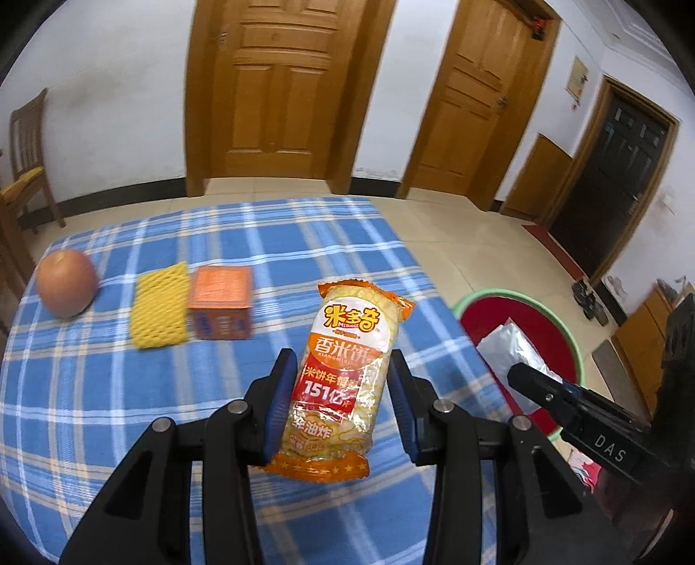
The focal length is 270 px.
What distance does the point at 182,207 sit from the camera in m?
1.24

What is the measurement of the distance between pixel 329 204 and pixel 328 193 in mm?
1300

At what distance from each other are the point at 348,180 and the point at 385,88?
61.9 cm

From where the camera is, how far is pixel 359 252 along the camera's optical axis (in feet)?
1.03

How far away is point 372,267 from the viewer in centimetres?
30.1

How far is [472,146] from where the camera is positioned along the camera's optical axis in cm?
177.6

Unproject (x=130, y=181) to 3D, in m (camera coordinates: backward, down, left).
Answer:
(-1.079, -0.614, 1.238)

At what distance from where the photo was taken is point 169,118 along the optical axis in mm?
936

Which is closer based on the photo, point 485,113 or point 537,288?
point 537,288

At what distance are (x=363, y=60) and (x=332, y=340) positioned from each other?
4.933ft

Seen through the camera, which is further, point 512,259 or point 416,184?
point 416,184

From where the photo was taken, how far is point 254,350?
0.20m

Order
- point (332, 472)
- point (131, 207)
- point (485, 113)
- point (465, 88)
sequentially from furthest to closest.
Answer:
1. point (485, 113)
2. point (465, 88)
3. point (131, 207)
4. point (332, 472)

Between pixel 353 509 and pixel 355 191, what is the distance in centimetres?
167.2

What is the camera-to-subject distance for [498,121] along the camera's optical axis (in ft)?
5.29

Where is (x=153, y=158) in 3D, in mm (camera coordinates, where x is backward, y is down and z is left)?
(-1054, -706, 1042)

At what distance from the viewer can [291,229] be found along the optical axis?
32.0cm

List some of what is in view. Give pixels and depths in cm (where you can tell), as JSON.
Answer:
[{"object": "tabletop", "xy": [109, 391]}, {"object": "doors", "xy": [278, 91], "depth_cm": 120.2}, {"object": "orange rice-cracker packet", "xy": [345, 374], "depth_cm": 10.5}, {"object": "blue checked desk", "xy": [130, 413], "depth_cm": 13.8}]
